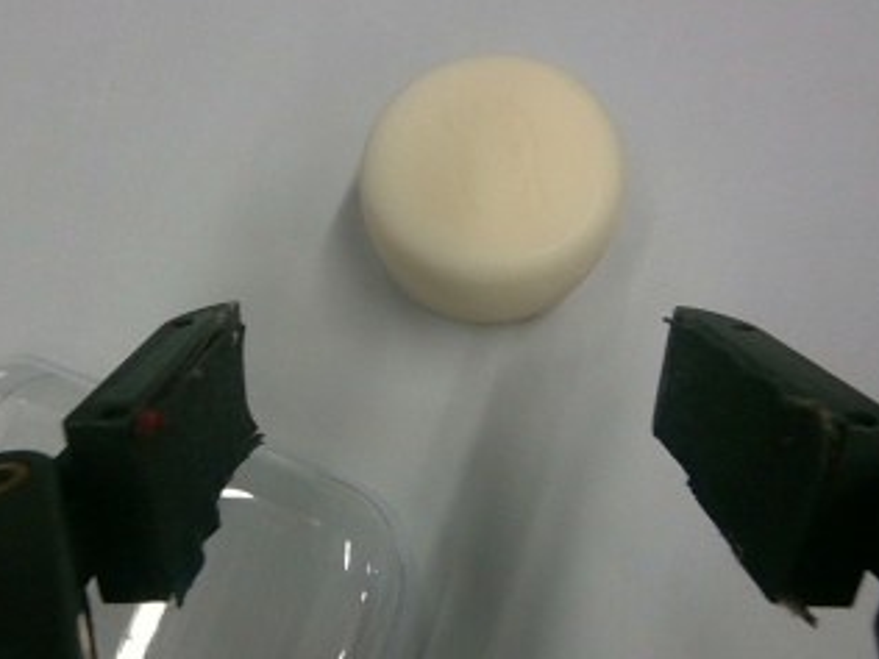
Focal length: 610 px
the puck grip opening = 6.3 cm
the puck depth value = 14.3 cm
